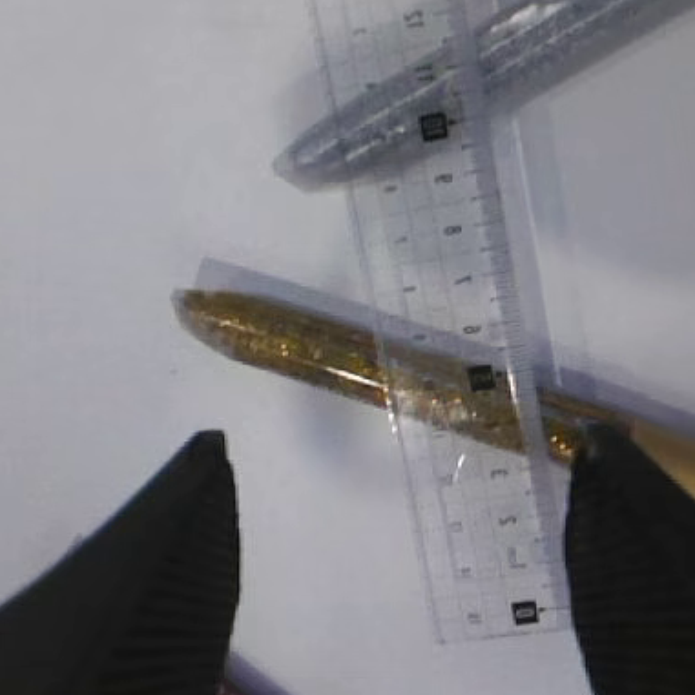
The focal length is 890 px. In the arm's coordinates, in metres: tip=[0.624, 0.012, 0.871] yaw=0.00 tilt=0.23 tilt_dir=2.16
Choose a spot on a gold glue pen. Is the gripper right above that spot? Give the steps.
Gold glue pen: pixel (314, 351)
Spot straight below the gripper: (435, 311)
Offset right in the image ≈ -0.024 m
Offset up in the image ≈ -0.007 m
Image right, in the arm's axes = (cos(yaw), sin(yaw)) = (cos(0.00), sin(0.00)) = (1.000, 0.000)
Image up, in the arm's axes = (-sin(yaw), cos(yaw)) = (0.000, 1.000)
Move = offset right · image right + offset up · image up = -0.024 · (1.000, 0.000) + (-0.007) · (0.000, 1.000) = (-0.024, -0.007) m
Goal = tip + move = (0.624, 0.012) + (-0.024, -0.007) = (0.600, 0.005) m
Distance to move = √((-0.024)² + (-0.007)²) = 0.025 m
Lined up (within 0.02 m)? 0.025 ≥ 0.02, so no
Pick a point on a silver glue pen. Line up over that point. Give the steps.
Silver glue pen: pixel (586, 15)
Spot straight below the gripper: (435, 311)
Offset right in the image ≈ 0.028 m
Offset up in the image ≈ 0.060 m
Image right, in the arm's axes = (cos(yaw), sin(yaw)) = (cos(0.00), sin(0.00)) = (1.000, 0.000)
Image up, in the arm's axes = (-sin(yaw), cos(yaw)) = (0.000, 1.000)
Move = offset right · image right + offset up · image up = 0.028 · (1.000, 0.000) + 0.060 · (0.000, 1.000) = (0.028, 0.060) m
Goal = tip + move = (0.624, 0.012) + (0.028, 0.060) = (0.652, 0.072) m
Distance to move = √(0.028² + 0.060²) = 0.066 m
Lined up before the move (within 0.02 m)? 0.066 ≥ 0.02, so no
